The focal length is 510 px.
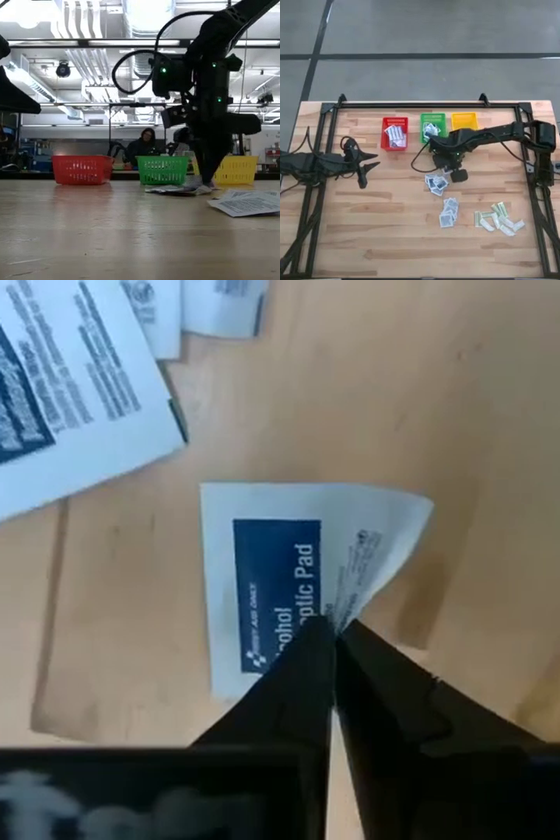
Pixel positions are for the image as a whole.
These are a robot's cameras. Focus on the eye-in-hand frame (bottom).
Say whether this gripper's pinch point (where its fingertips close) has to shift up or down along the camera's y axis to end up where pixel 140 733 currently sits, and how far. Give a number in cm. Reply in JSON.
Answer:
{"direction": "down", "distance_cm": 2.4}

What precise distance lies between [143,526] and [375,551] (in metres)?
0.050

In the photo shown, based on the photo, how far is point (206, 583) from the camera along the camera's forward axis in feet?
0.375

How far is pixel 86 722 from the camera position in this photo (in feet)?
0.406

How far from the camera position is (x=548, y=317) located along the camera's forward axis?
0.099m

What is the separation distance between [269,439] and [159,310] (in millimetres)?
32

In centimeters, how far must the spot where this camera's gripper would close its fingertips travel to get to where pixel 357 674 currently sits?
2.7

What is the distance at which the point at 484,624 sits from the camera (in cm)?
11.7

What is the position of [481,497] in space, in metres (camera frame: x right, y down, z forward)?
(0.044, -0.014, 0.109)

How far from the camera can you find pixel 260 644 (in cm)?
11.8

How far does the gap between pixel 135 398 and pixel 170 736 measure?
79 millimetres

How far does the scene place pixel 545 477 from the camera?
10.8cm

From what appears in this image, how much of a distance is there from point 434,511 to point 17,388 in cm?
8.7

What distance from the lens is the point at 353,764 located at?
0.289ft

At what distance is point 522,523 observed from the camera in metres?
0.110

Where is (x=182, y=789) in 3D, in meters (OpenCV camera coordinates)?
(-0.007, 0.016, 0.036)

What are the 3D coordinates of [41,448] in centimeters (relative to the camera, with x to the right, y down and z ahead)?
(-4.6, -2.2, 10.0)

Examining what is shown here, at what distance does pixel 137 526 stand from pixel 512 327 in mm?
88

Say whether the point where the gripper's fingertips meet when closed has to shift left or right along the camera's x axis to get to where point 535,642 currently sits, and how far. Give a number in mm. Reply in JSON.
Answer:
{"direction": "right", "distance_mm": 47}

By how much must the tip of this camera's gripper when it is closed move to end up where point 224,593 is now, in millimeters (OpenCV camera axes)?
(-26, -11, 6)

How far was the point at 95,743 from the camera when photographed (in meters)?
0.125

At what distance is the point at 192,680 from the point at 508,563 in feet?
0.254
